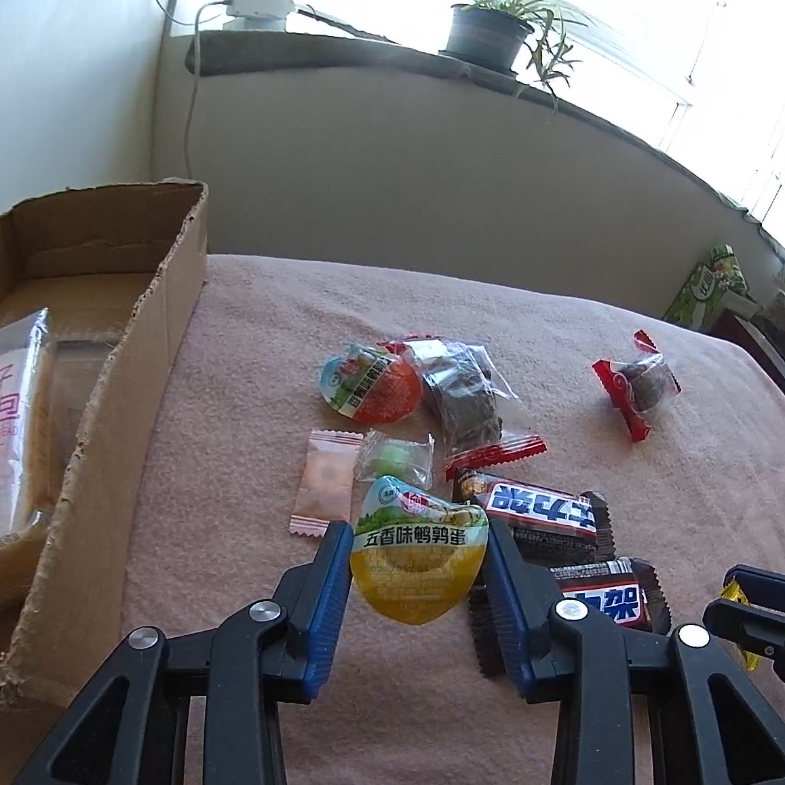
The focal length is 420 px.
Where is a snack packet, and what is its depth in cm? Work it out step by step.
Location: (369, 385)
Opposite edges: (326, 362), (415, 407)
Apparent span = sqrt((415 - 326)^2 + (407 - 362)^2) = 100 px
Real span ≈ 4.6 cm
Distance = focal length * real span / apparent span = 420 * 4.6 / 100 = 19.3 cm
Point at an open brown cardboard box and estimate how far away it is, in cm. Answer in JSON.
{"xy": [169, 300], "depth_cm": 14.5}
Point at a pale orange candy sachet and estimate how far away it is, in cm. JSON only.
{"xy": [325, 483], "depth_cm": 15.8}
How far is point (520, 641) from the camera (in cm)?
7.1
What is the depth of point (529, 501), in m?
0.157
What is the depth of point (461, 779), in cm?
9.4
